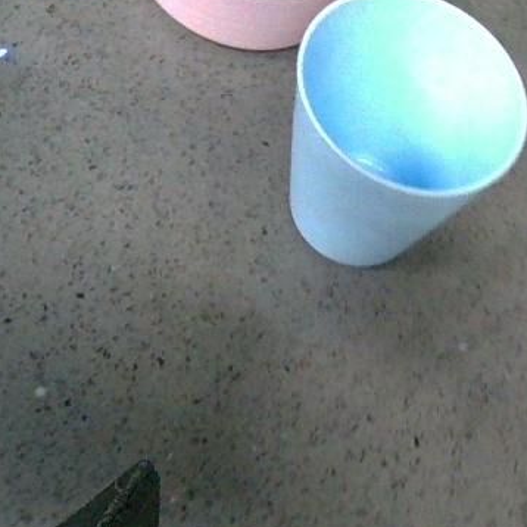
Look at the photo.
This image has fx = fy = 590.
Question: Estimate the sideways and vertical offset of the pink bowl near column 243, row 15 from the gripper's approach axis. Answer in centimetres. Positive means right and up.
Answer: (-5.4, 6.6)

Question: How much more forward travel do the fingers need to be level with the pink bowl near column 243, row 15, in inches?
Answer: 8.1

